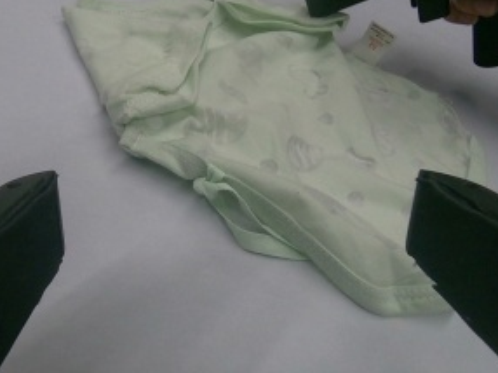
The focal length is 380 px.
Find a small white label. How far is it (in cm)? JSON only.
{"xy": [376, 39], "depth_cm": 26.6}
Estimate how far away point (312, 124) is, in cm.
20.9
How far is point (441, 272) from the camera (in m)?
0.081
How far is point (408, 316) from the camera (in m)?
0.146
